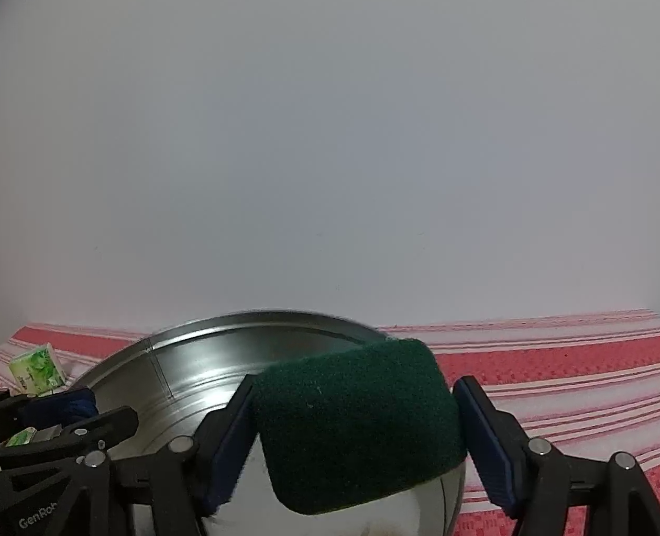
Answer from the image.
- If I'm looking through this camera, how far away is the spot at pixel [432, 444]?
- 8.2 cm.
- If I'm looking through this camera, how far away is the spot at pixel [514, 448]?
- 6.2 cm.
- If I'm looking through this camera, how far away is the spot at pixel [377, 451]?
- 8.2 cm.
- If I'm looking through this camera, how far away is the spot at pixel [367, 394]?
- 9.0 cm.
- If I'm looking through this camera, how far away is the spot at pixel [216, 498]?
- 6.0 cm.
